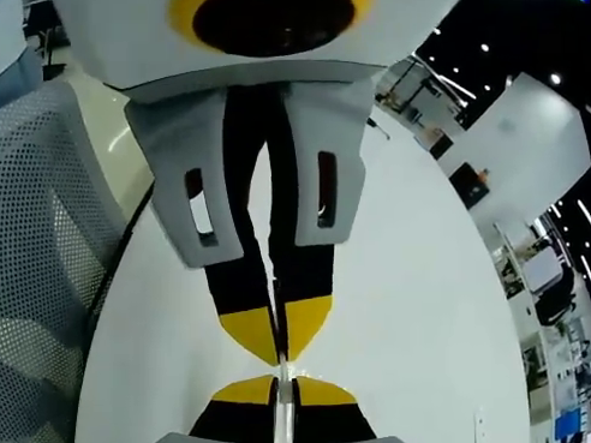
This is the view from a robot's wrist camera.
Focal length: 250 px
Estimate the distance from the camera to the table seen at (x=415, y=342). About 31.3 centimeters
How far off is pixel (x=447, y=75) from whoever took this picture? About 403.8 centimeters
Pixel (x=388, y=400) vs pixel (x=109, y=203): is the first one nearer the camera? Nope
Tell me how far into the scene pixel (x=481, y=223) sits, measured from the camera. About 201.7 centimeters
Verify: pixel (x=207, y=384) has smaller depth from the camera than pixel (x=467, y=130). Yep
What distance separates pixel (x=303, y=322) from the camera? About 10.6 centimeters
